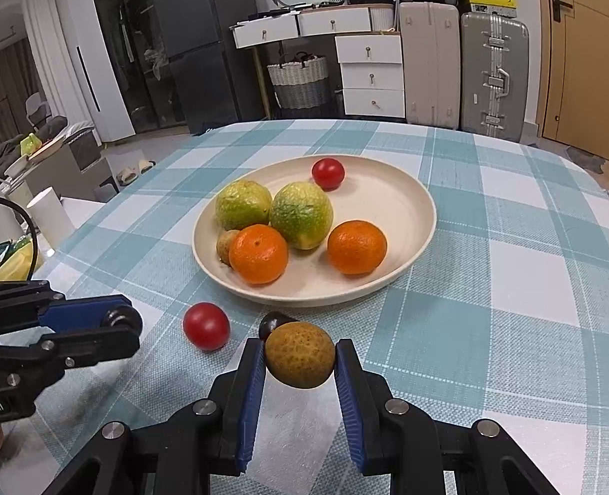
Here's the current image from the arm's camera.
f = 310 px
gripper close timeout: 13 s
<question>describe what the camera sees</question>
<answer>A gripper holds a small round brown fruit above a checked tablecloth, with a plate of fruit behind it and drawers and suitcases in the background.</answer>
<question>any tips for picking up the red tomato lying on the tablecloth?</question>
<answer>Close the jaws slowly around its sides with light force so the skin doesn't split or the tomato roll away.</answer>
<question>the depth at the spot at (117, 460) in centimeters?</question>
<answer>Roughly 4.5 cm.</answer>
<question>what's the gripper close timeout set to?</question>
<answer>13 s</answer>
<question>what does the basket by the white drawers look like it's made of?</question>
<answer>Woven wicker or similar fibre</answer>
